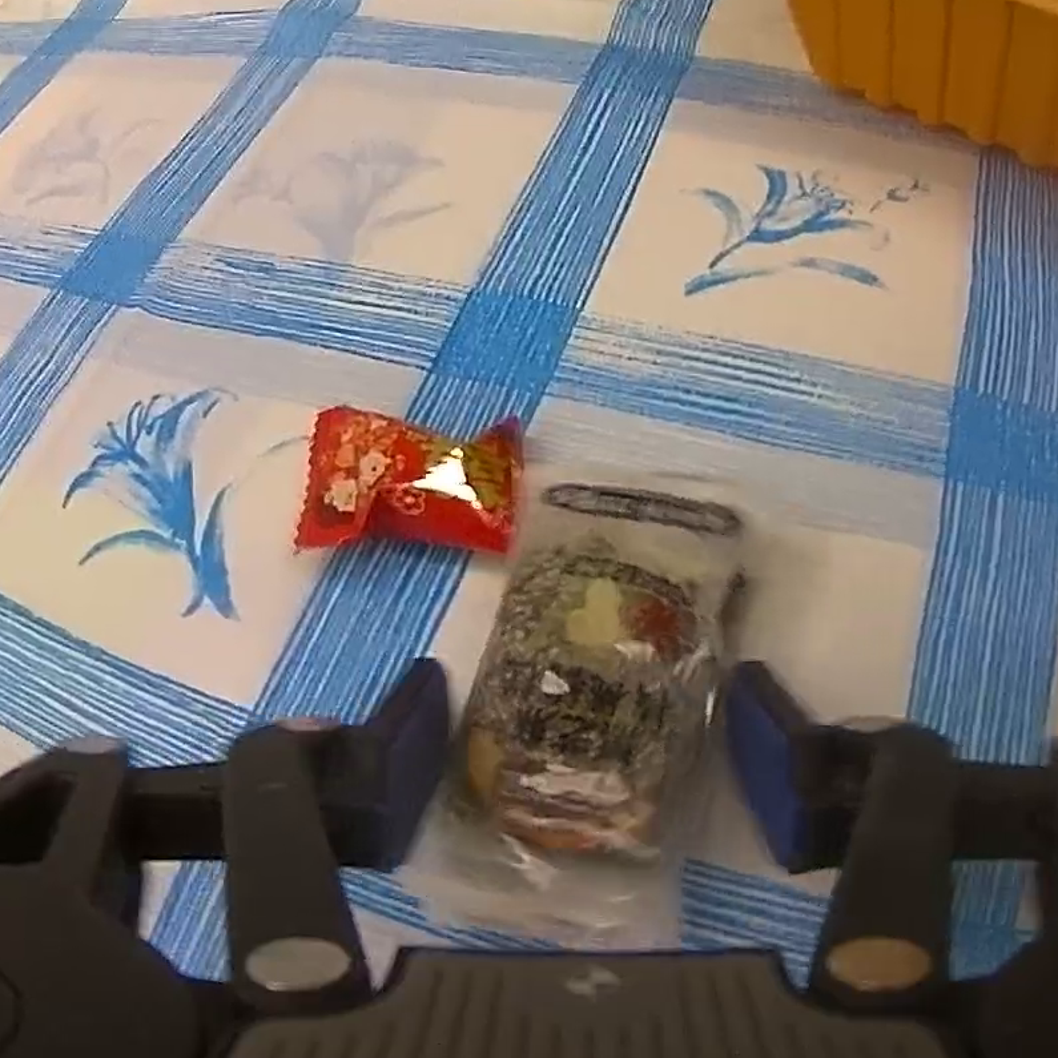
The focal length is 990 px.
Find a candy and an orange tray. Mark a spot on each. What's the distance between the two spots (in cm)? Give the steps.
Candy: pixel (385, 477), depth ≈ 19.0 cm
Orange tray: pixel (1034, 68), depth ≈ 21.2 cm
Offset across the image ≈ 17.7 cm
Depth offset = 21.2 - 19.0 = 2.2 cm
Total distance = √(offset across the image² + depth offset²) = √(17.7² + 2.2²) = 17.8 cm
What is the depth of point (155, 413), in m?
0.225
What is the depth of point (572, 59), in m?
0.293
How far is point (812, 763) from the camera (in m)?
0.102
